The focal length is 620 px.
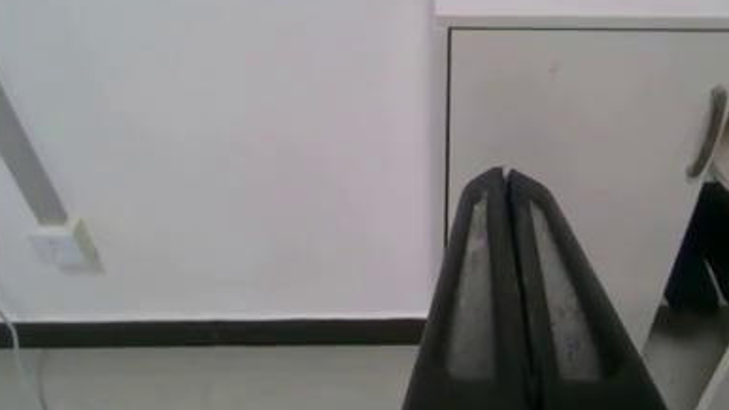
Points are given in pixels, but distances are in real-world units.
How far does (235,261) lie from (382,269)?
0.873 ft

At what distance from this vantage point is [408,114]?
3.041 feet

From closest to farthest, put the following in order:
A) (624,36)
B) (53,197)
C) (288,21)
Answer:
(624,36)
(288,21)
(53,197)

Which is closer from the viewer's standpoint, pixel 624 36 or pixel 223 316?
pixel 624 36

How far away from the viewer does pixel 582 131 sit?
1.821 ft

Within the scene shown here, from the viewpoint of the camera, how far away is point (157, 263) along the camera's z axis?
1.183m

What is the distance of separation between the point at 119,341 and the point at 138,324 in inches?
2.90

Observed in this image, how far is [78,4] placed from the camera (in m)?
0.865

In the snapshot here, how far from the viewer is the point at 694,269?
851 mm

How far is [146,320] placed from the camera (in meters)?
1.286

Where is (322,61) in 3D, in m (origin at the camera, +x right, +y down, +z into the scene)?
(-0.055, -0.200, 0.883)

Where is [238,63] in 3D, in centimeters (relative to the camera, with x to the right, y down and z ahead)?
(-17.0, -19.7, 89.8)

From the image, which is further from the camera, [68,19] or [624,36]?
[68,19]

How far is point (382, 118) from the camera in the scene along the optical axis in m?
0.936

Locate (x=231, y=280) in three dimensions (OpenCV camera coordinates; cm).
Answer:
(-24.2, 14.1, 119.8)

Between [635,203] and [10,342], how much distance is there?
1.267 m

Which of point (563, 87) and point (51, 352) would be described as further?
point (51, 352)

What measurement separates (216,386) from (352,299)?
313 mm

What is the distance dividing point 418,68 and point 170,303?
695 millimetres

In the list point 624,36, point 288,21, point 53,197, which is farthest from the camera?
point 53,197

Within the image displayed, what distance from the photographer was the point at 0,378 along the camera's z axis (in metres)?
1.313

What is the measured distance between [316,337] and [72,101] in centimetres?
61.1

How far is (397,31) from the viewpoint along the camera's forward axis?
842 millimetres
